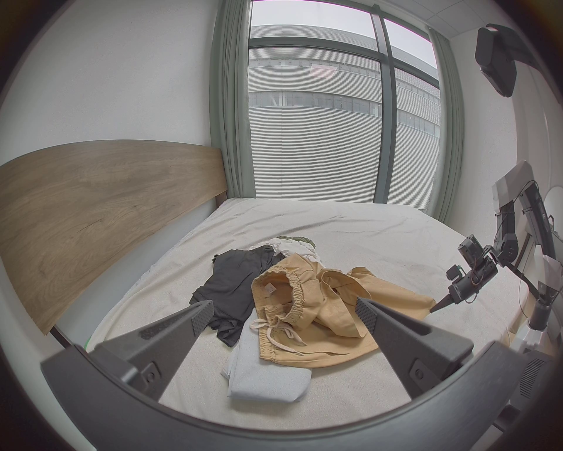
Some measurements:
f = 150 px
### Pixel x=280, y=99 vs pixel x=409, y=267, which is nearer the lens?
pixel x=409, y=267

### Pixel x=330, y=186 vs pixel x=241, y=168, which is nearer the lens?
pixel x=241, y=168

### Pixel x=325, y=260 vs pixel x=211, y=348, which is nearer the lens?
pixel x=211, y=348

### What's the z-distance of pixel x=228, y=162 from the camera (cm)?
126.5

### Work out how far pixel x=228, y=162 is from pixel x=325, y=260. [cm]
117.9

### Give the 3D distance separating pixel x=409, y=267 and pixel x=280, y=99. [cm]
162.9

